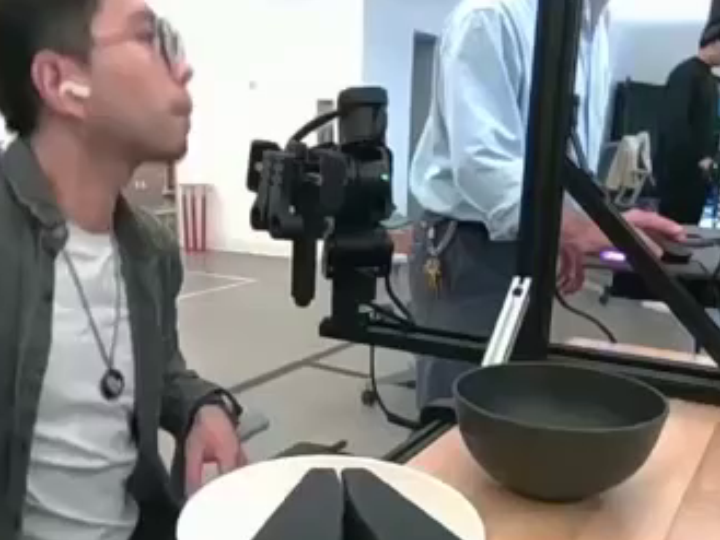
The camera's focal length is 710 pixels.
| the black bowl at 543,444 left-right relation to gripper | Right |
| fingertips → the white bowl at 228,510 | 288mm |
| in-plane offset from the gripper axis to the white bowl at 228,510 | Left: 40mm / down: 150mm |
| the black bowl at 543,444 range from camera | 471mm |
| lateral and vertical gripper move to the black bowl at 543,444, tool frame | Right: 163mm / down: 154mm |
